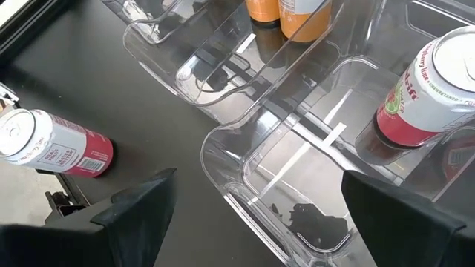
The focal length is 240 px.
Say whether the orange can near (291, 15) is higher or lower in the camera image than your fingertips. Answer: In the camera image, the orange can near (291, 15) appears higher than the fingertips.
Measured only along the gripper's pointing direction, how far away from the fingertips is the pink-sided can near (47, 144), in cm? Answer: 14.5 centimeters forward.
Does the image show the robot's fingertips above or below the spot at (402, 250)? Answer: In the image, the robot's fingertips are above the spot at (402, 250).
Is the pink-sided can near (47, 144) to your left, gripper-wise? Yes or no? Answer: yes
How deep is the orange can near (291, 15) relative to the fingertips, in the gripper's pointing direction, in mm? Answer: 231 millimeters more.
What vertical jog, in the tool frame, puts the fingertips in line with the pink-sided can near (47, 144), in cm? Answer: The gripper should go 4.5 centimeters down.
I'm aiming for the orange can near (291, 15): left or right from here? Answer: Should be right.
